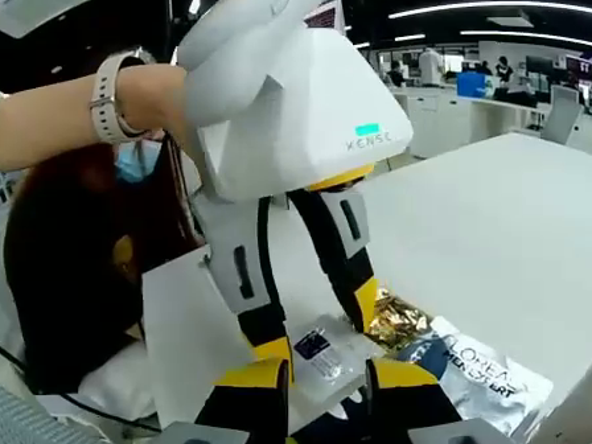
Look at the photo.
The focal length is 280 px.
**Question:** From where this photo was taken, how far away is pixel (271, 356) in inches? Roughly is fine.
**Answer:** approx. 6 in

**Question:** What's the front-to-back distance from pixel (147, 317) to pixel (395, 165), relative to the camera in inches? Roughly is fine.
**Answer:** approx. 96 in

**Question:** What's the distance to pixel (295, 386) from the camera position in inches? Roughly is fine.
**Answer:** approx. 7 in

